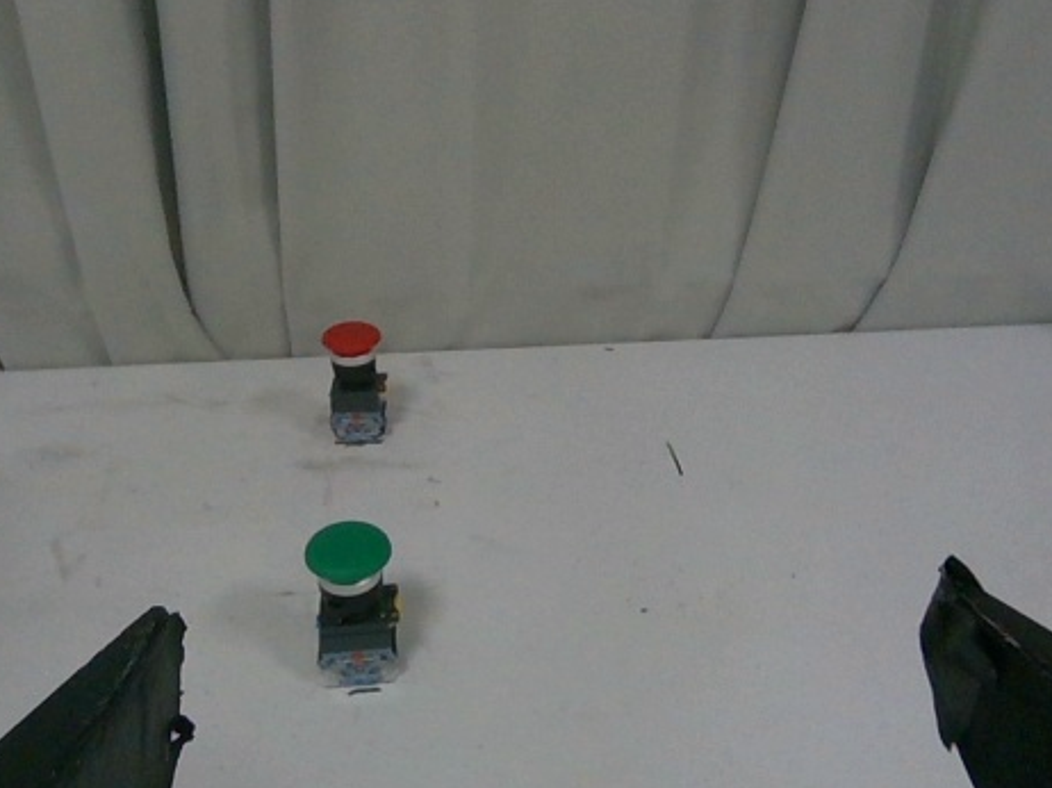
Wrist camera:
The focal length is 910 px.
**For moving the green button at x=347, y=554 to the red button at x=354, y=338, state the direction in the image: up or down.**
up

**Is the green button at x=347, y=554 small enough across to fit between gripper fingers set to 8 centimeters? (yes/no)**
Yes.

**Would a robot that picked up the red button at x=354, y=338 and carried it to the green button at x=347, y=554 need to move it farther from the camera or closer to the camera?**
closer

